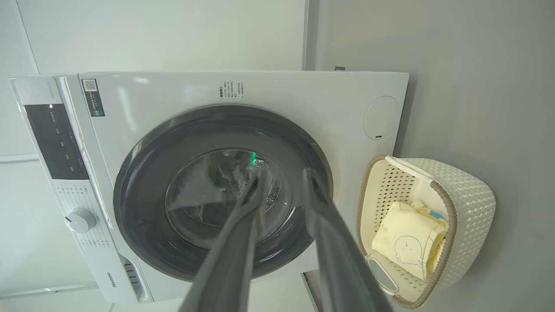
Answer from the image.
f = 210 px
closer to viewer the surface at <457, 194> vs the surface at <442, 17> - the surface at <457, 194>
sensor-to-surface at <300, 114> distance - 459 mm
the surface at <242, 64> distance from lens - 949 mm
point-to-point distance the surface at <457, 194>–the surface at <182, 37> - 1038 mm
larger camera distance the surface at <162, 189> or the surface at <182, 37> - the surface at <182, 37>
